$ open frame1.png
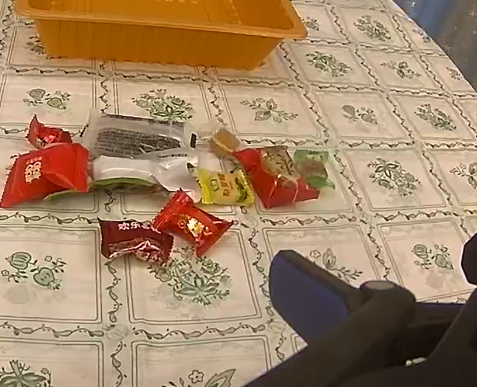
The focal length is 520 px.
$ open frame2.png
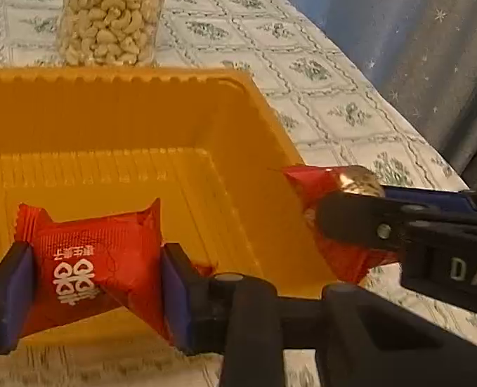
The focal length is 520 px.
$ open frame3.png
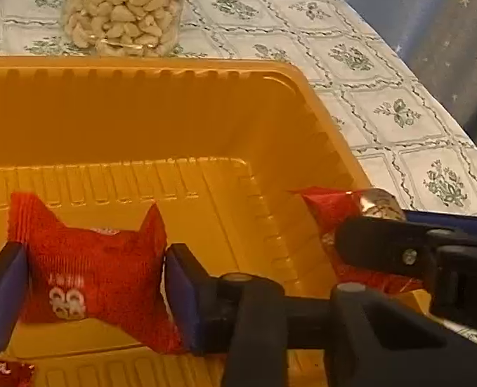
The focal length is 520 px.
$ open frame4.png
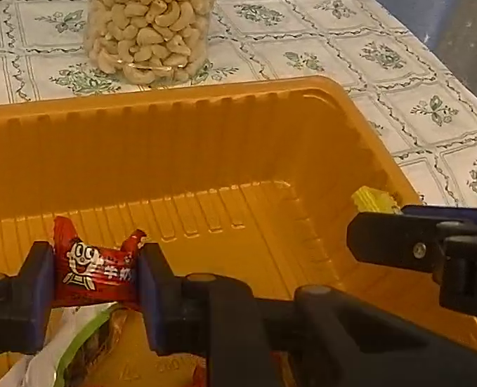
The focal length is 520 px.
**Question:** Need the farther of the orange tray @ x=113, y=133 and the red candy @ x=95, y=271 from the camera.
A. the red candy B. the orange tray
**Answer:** B. the orange tray

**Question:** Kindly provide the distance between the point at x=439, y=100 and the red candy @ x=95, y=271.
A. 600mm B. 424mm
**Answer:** B. 424mm

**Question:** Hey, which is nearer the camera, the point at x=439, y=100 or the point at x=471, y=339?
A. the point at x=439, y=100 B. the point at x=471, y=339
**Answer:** B. the point at x=471, y=339

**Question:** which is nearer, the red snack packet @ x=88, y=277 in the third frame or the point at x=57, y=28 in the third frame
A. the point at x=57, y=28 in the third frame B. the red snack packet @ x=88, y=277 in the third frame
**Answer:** B. the red snack packet @ x=88, y=277 in the third frame

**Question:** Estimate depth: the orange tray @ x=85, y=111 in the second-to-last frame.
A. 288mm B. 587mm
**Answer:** A. 288mm

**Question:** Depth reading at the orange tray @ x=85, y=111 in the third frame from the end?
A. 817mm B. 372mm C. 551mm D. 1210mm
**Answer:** B. 372mm

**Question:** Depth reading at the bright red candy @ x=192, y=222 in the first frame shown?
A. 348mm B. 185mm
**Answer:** A. 348mm

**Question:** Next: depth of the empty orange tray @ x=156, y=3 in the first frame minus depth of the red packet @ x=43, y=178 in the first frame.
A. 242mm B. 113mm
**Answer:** A. 242mm

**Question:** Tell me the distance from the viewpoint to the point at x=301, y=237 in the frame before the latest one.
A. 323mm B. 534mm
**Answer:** A. 323mm

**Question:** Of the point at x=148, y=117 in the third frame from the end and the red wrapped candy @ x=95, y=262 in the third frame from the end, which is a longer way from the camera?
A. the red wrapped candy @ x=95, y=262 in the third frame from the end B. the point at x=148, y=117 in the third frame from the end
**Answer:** B. the point at x=148, y=117 in the third frame from the end

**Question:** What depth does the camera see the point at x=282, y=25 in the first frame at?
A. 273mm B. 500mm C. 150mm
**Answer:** B. 500mm

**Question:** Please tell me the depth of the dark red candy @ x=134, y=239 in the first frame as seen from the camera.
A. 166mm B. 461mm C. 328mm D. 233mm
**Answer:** C. 328mm

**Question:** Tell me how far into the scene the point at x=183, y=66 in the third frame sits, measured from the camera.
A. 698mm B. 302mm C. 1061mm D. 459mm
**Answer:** B. 302mm

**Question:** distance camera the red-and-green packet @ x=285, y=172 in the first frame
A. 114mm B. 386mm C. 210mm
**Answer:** B. 386mm

